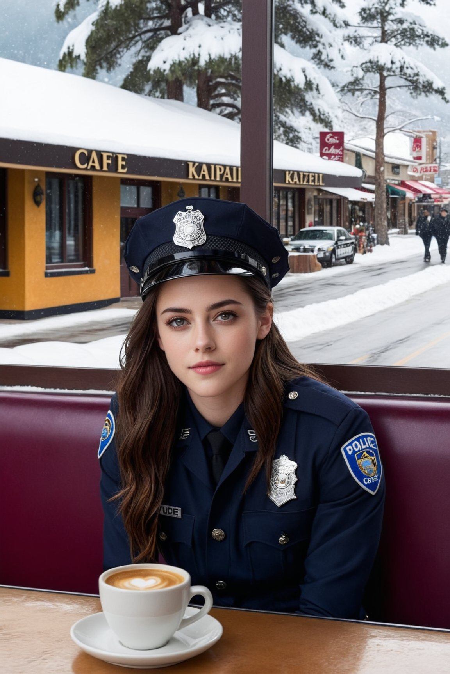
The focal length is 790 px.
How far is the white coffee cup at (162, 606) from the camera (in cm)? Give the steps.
Endpoints: (100, 602), (213, 602)
Actual size ≈ 11.7 cm
Size in the image = 213 - 100 = 113 px
Distance = focal length * actual size / size in the image = 790 * 11.7 / 113 = 81.8 cm
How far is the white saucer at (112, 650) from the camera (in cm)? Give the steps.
Endpoints: (70, 634), (220, 638)
Actual size ≈ 16.4 cm
Size in the image = sqrt((220 - 70)^2 + (638 - 634)^2) = 150 px
Distance = focal length * actual size / size in the image = 790 * 16.4 / 150 = 86.4 cm
